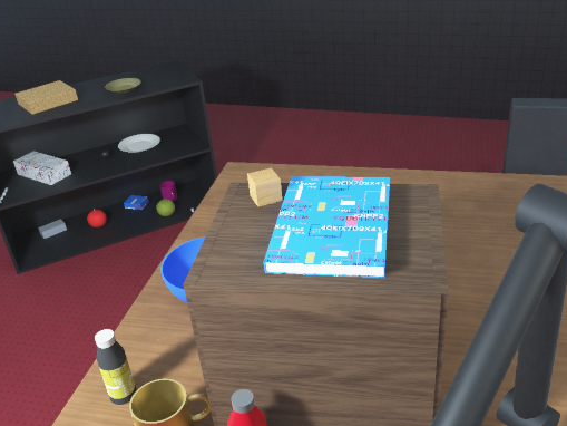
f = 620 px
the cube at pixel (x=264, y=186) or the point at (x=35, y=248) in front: cube at pixel (x=264, y=186)
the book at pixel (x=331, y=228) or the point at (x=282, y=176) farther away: point at (x=282, y=176)
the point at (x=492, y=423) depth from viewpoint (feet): 3.1
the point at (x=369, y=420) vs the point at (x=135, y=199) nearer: point at (x=369, y=420)
